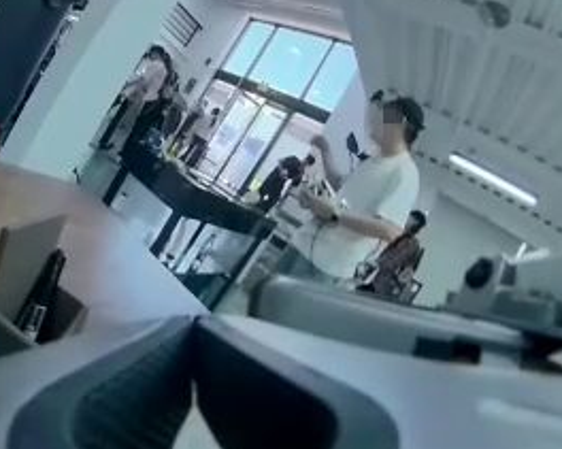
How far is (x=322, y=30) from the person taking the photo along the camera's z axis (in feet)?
20.918

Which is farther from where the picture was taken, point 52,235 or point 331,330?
point 52,235

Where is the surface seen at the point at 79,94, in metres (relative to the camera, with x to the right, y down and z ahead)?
(-0.661, -0.427, 0.867)

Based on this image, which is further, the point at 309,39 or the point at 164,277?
the point at 309,39

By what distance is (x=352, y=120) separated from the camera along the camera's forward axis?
614.1cm

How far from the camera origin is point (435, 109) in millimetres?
3727

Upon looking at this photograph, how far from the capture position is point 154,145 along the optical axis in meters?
1.357

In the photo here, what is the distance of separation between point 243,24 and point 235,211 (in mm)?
6898

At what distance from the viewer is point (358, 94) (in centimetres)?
611.0

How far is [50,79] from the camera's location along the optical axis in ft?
2.770

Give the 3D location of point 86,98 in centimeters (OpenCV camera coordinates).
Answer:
(-65.0, -41.9, 89.3)

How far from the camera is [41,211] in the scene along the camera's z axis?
486mm

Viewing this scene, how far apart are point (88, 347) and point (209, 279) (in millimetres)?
2155

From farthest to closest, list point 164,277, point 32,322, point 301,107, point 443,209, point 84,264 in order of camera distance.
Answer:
point 301,107 > point 443,209 > point 164,277 > point 84,264 > point 32,322

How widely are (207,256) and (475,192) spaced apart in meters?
4.703

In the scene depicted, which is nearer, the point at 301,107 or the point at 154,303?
the point at 154,303

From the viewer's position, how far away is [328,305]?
126 mm

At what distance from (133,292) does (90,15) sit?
0.995 meters

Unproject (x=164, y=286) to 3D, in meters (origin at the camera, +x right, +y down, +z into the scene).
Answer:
(-0.219, 0.127, 0.604)

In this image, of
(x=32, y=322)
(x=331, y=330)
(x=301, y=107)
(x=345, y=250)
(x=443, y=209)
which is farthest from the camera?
(x=301, y=107)

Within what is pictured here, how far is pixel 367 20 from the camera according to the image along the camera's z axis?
2498 millimetres

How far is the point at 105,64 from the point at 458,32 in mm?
2517

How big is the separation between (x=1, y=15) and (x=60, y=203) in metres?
0.972
